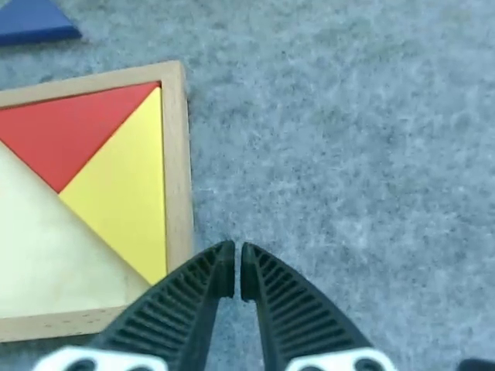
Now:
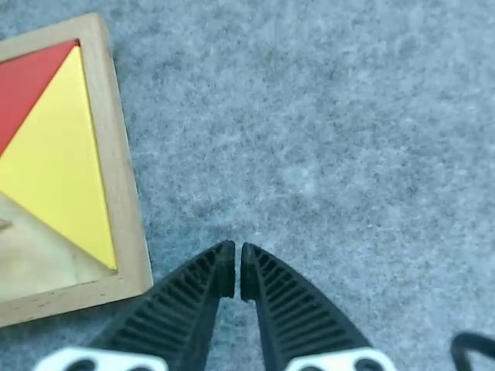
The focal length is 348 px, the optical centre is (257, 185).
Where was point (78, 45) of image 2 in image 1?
[159, 86]
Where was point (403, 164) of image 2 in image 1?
[452, 230]
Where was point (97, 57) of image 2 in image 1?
[175, 98]
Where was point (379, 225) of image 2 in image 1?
[424, 285]
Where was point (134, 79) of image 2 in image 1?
[203, 121]
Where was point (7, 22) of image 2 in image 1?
[96, 57]
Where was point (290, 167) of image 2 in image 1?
[342, 219]
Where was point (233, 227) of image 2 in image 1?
hidden
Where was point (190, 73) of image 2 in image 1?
[256, 122]
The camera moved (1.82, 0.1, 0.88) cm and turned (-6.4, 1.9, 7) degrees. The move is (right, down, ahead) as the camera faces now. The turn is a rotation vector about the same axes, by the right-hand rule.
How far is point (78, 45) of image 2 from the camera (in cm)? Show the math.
Same point in image 1: (159, 86)
Lens distortion: small
Without the rotation = (159, 86) rotated by (6.4, -1.9, -7) degrees = (128, 55)
Parallax in x = 128 − 78 = 50 px
Pixels from centre = 128 − 257 = -129 px
Depth = (focal length × move right − pixels from centre × move ahead) ÷ parallax = (348 × 1.82 − (-129) × 0.88) ÷ 50 = (633.36 − (-113.52)) ÷ 50 = 746.88 ÷ 50 = 14.9 cm
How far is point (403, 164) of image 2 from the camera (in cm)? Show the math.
Same point in image 1: (452, 230)
Lens distortion: small
Without the rotation = (452, 230) rotated by (6.4, -1.9, -7) degrees = (438, 168)
Parallax in x = 438 − 403 = 35 px
Pixels from centre = 438 − 257 = 181 px
Depth = (focal length × move right − pixels from centre × move ahead) ÷ parallax = (348 × 1.82 − 181 × 0.88) ÷ 35 = (633.36 − 159.28) ÷ 35 = 474.08 ÷ 35 = 13.5 cm
